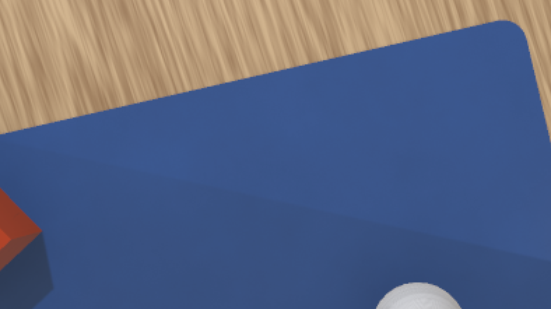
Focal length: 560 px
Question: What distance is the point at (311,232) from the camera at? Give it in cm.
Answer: In this image, the depth of the point at (311,232) is roughly 26.8 cm.

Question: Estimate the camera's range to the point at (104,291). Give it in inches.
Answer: The point at (104,291) sits 10.9 in from the camera.

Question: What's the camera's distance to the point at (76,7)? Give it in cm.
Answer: Measured from the camera, the point at (76,7) is 27.9 cm away.

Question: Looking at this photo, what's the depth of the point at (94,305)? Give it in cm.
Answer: Along the camera's viewing axis, the point at (94,305) is 27.6 cm out.

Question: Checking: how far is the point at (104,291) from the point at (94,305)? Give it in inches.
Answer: The point at (94,305) lies at a distance from the point at (104,291) of about 0.3 in.

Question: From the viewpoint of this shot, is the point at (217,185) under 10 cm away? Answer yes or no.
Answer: No.

